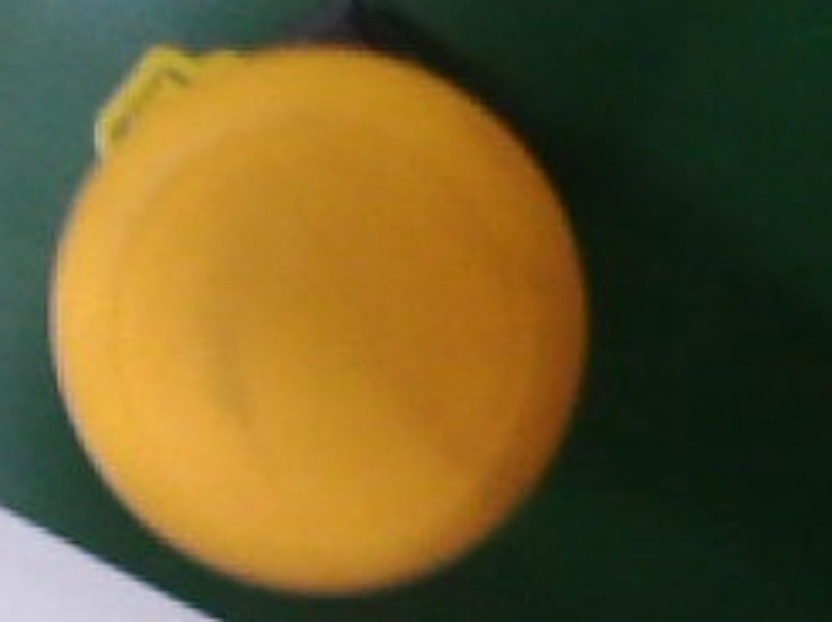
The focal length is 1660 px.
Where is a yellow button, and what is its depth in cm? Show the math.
Position in the image: (322, 312)
Edge pixels: (317, 49), (317, 589)
Apparent size = 589 − 49 = 540 px
Real size ≈ 4.2 cm
Depth = focal length × real size / apparent size = 1660 × 4.2 / 540 = 12.9 cm
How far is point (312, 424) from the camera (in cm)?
12.6
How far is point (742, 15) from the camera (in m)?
0.190
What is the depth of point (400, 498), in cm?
12.6
